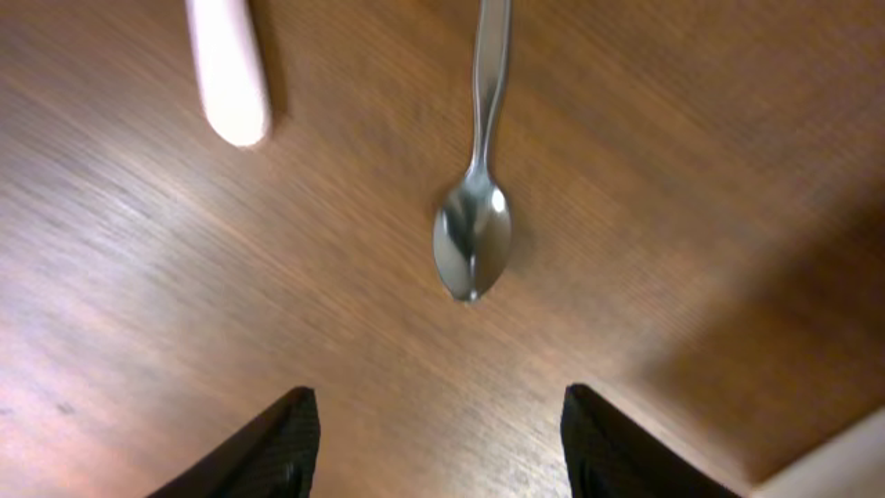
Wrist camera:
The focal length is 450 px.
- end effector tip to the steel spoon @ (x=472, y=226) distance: 0.07 m
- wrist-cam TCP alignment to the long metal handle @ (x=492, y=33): Right 0.02 m / up 0.07 m
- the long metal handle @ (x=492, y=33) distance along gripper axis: 0.08 m
